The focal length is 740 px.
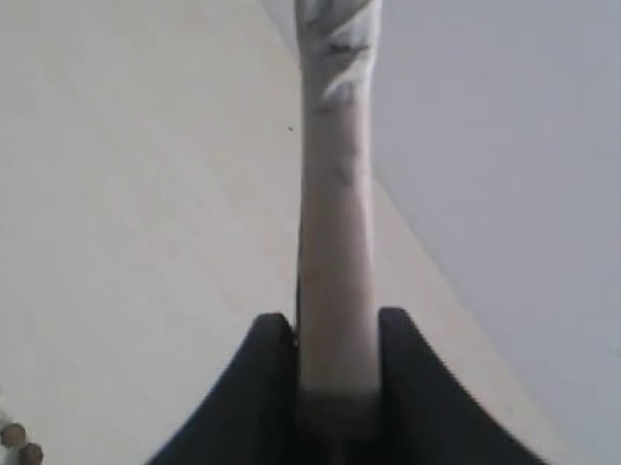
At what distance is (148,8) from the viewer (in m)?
0.40

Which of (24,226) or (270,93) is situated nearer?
(24,226)

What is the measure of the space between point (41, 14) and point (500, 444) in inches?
12.50

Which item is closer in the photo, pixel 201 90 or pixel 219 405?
pixel 219 405

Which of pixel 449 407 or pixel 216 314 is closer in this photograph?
pixel 449 407

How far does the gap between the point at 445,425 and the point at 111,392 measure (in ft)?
0.77

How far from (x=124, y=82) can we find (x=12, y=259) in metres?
0.12

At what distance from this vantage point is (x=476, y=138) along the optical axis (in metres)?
0.50

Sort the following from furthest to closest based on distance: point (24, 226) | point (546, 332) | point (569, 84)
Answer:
point (546, 332), point (569, 84), point (24, 226)

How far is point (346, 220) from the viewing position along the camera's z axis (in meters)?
0.10

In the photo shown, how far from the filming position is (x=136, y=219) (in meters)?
0.34

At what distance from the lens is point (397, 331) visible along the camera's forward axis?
115mm

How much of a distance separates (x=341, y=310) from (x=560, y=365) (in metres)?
0.52

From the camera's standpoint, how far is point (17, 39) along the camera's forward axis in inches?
12.62

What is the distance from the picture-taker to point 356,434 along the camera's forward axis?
93mm

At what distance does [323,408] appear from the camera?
94 mm

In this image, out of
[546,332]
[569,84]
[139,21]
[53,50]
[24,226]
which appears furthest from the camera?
[546,332]

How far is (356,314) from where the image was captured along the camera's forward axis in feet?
0.31

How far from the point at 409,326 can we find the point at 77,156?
0.800 feet

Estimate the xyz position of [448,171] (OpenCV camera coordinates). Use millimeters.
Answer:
(98, -43, 520)

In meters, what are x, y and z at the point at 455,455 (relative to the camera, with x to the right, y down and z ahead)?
(0.015, 0.023, 0.080)

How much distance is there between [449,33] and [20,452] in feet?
1.13

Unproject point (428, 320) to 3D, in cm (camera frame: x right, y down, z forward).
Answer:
(8.2, 6.1, 51.8)
